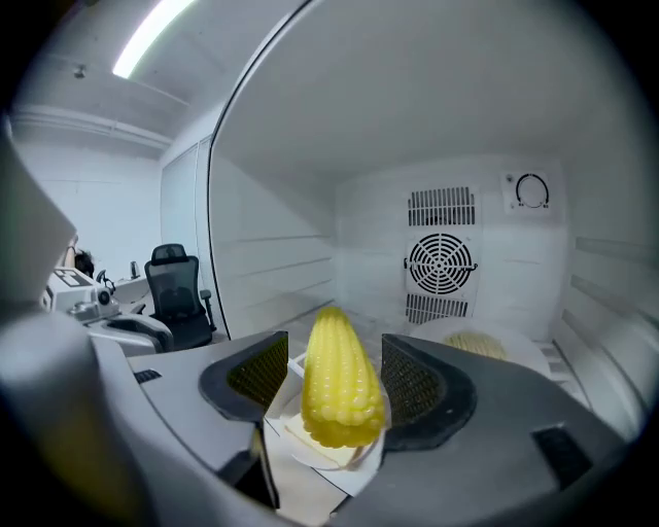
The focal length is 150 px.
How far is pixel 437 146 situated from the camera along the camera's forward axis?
126 mm

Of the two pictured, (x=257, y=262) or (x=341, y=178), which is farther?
(x=341, y=178)

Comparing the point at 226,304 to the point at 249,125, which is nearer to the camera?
the point at 249,125

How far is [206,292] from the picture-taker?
3.311 feet

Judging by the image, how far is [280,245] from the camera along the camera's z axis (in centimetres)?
20.5

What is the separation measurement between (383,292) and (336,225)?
0.461ft

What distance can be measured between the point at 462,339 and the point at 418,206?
6.73 inches

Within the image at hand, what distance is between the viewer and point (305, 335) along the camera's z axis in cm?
18.9

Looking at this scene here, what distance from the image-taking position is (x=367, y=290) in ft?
0.842

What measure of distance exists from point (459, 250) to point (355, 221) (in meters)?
0.158

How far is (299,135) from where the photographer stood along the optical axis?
122mm

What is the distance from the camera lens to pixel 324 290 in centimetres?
27.3

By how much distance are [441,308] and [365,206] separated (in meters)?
0.187

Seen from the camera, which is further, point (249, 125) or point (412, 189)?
point (412, 189)

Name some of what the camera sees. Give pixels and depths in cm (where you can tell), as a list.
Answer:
- corn (336, 371)
- plate (308, 451)
- fridge (463, 196): 14.5 cm

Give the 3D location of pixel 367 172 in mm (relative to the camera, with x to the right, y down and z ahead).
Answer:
(54, -128, 206)

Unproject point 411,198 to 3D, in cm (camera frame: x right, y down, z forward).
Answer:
(11.1, -8.5, 19.0)

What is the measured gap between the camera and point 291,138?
0.125m
